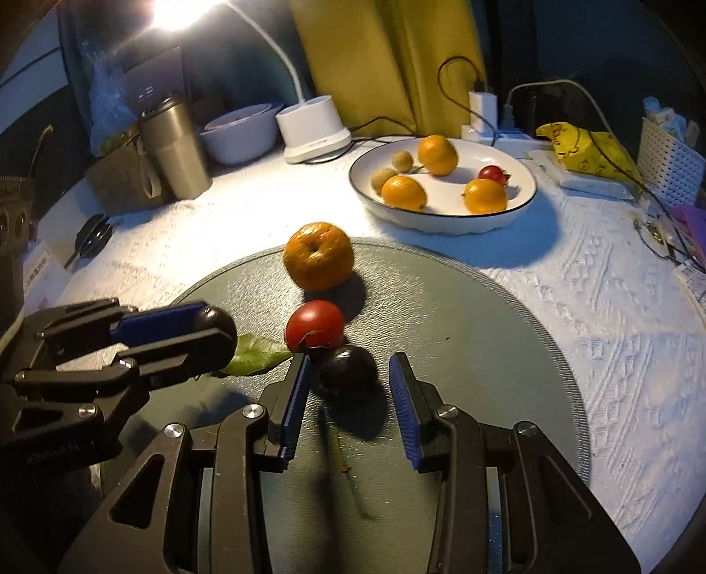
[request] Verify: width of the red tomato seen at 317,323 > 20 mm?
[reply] Yep.
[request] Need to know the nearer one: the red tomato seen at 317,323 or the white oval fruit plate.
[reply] The red tomato.
